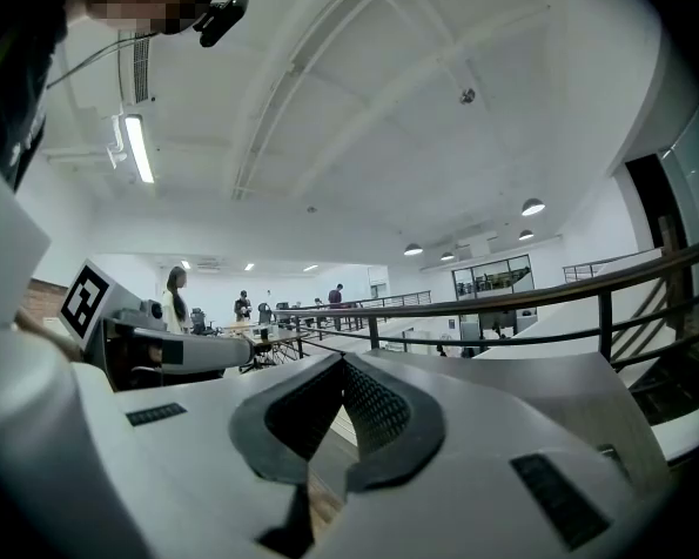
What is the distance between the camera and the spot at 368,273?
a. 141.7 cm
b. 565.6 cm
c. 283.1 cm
b. 565.6 cm
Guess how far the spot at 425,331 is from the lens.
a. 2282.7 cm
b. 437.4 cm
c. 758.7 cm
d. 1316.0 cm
c. 758.7 cm
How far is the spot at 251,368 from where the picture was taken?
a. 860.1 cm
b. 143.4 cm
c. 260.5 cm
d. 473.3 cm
c. 260.5 cm
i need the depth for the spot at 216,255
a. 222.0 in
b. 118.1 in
b. 118.1 in
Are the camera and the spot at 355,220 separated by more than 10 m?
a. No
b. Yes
a. No
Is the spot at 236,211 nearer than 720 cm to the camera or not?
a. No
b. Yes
b. Yes
